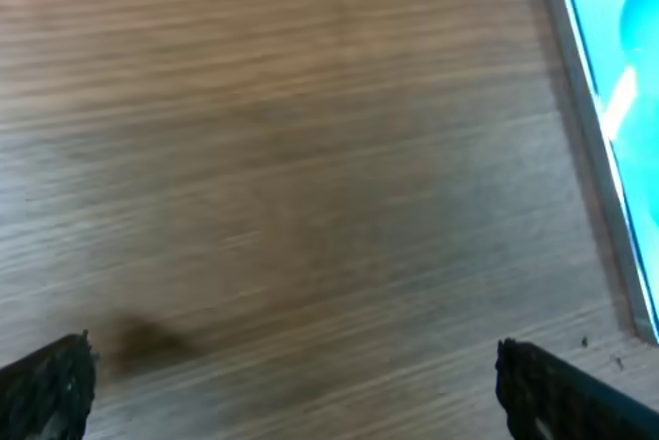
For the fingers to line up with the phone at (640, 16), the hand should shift 11 cm right.
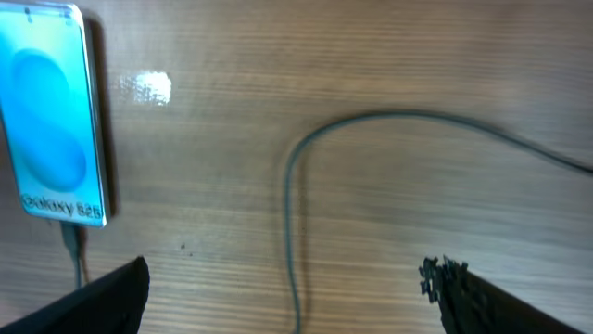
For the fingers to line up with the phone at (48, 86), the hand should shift 16 cm left.
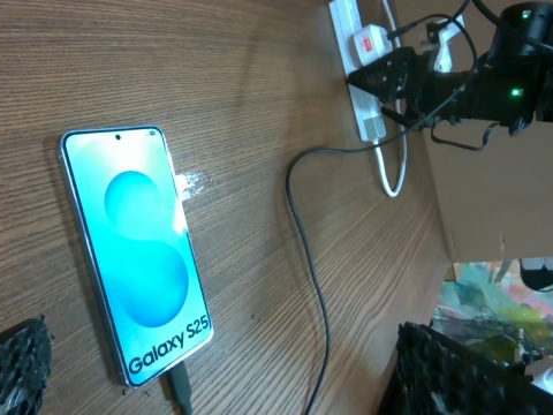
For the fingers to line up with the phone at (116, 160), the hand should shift 7 cm left.
